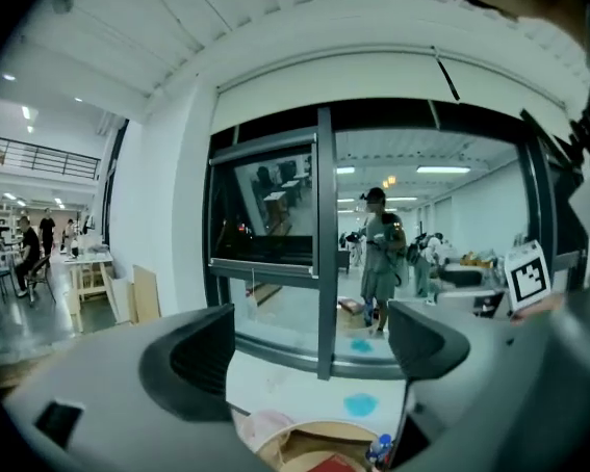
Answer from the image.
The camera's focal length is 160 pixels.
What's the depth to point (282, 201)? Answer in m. 0.916 m
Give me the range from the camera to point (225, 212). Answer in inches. 42.6 in
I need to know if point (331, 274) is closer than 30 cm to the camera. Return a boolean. false
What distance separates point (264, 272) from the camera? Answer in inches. 37.1 in
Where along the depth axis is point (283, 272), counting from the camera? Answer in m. 0.897 m
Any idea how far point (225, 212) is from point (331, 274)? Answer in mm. 838 mm
